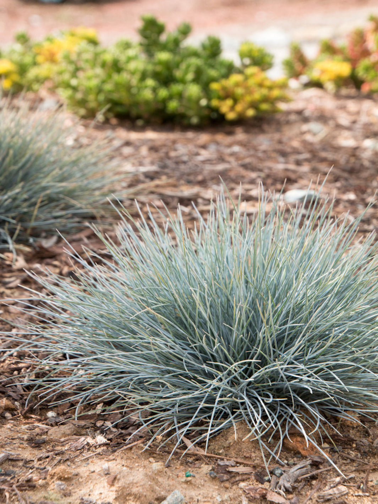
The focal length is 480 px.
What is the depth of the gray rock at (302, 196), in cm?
332.0
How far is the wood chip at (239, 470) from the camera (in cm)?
153.5
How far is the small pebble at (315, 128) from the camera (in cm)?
486.3
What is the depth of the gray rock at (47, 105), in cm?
532.4
